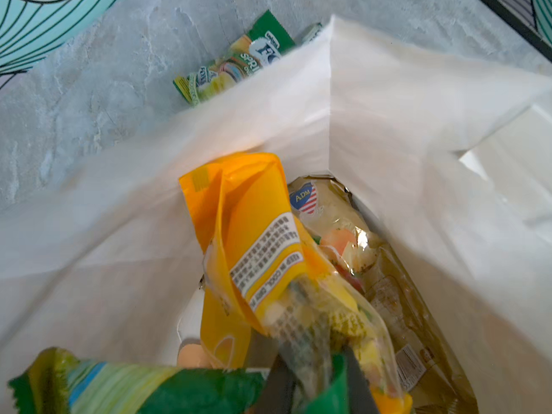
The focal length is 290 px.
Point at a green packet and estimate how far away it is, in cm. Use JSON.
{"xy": [265, 42], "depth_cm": 36.8}
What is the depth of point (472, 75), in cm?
7.1
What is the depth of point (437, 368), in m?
0.236
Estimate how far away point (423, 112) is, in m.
0.094
